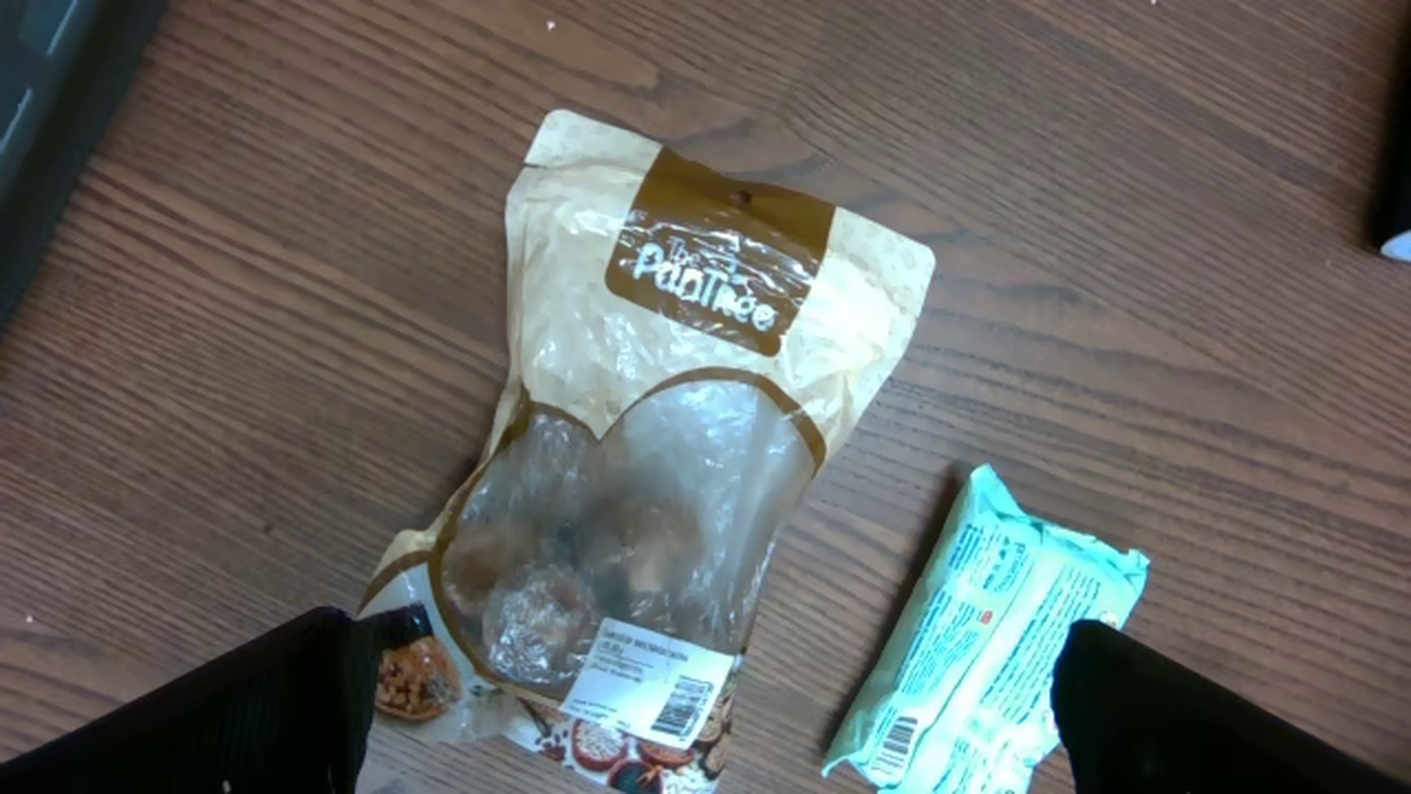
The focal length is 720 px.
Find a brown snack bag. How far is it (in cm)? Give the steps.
Pixel: (717, 298)
Edge pixels: (536, 750), (740, 183)
Apparent span = sqrt((740 - 536)^2 + (750 - 183)^2) = 603 px
Actual span ≈ 20.9 cm
Depth = focal length * actual span / apparent span = 720 * 20.9 / 603 = 25.0 cm
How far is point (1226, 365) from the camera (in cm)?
29.0
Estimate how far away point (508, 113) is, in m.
0.266
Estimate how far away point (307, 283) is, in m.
0.261
